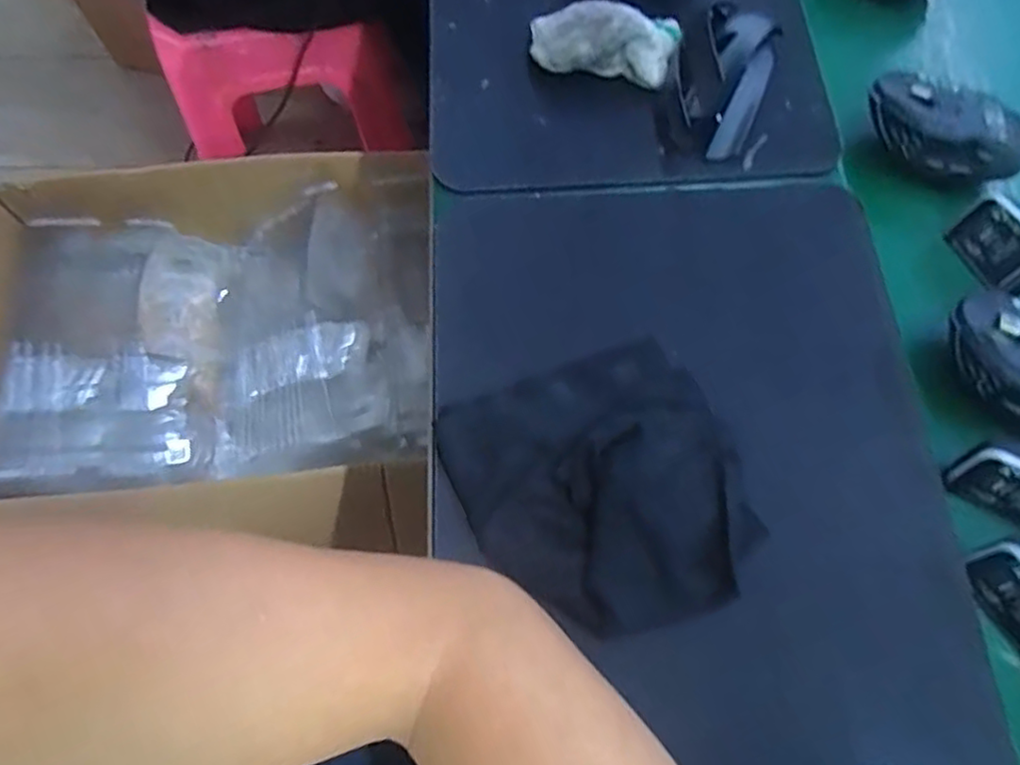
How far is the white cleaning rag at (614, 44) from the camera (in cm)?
48.3
